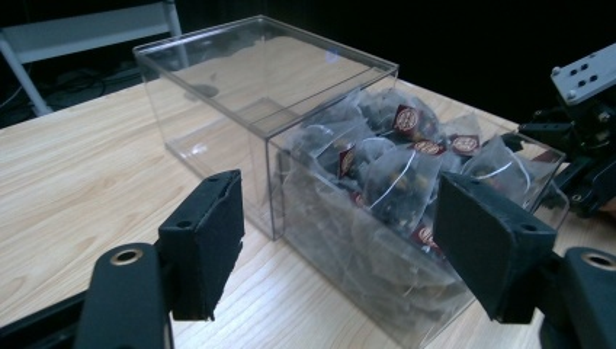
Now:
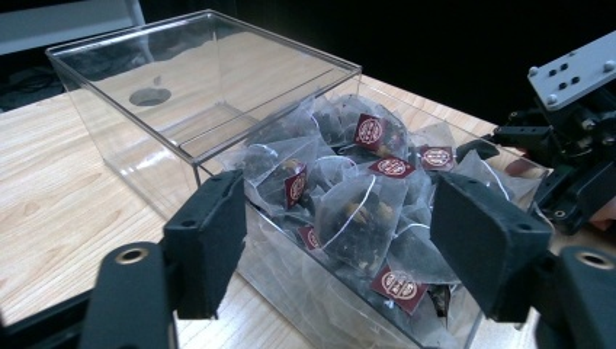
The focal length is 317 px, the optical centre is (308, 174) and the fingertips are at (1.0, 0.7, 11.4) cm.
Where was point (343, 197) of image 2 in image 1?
[386, 168]
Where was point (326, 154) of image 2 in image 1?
[370, 137]
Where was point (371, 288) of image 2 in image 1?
[410, 238]
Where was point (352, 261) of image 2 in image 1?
[394, 219]
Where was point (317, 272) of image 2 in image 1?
[366, 224]
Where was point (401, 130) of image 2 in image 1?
[434, 120]
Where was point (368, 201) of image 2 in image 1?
[408, 172]
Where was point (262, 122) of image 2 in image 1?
[315, 110]
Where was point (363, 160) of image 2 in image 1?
[401, 143]
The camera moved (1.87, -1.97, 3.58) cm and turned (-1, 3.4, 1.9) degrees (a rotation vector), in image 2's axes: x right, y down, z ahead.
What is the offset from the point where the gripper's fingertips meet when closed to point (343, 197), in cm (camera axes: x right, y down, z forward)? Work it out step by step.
In image 1: (386, 168)
Lens distortion: small
Without the rotation = (386, 168) rotated by (1, -3.4, -1.9) degrees = (366, 160)
Shift in y = 160 - 197 = -37 px
Pixels from centre = 160 - 174 = -14 px
Depth = (focal length * move down - pixels from centre * move ahead) / shift = (317 * (-1.97) - (-14) * 3.58) / (-37) = (-624.49 - (-50.12)) / (-37) = -574.37 / (-37) = 15.5 cm
Right of the camera = (x - centre x) * depth / focal length = (343 - 308) * 15.5 / 317 = 1.7 cm
Down from the camera = (y - centre y) * depth / focal length = (197 - 174) * 15.5 / 317 = 1.1 cm
From the fingertips = (right, down, depth) - fingertips = (1.7, 1.1, 15.5) - (1.0, 0.7, 11.4) = (0.7, 0.4, 4.1) cm
Between the fingers? no
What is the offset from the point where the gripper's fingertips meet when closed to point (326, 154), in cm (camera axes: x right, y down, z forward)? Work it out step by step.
In image 1: (370, 137)
Lens distortion: small
Without the rotation = (370, 137) rotated by (1, -3.4, -1.9) degrees = (349, 130)
Shift in y = 130 - 154 = -24 px
Pixels from centre = 130 - 174 = -44 px
Depth = (focal length * move down - pixels from centre * move ahead) / shift = (317 * (-1.97) - (-44) * 3.58) / (-24) = (-624.49 - (-157.52)) / (-24) = -466.97 / (-24) = 19.5 cm
Right of the camera = (x - centre x) * depth / focal length = (326 - 308) * 19.5 / 317 = 1.1 cm
Down from the camera = (y - centre y) * depth / focal length = (154 - 174) * 19.5 / 317 = -1.2 cm
From the fingertips = (right, down, depth) - fingertips = (1.1, -1.2, 19.5) - (1.0, 0.7, 11.4) = (0.1, -1.9, 8.1) cm
Between the fingers? no
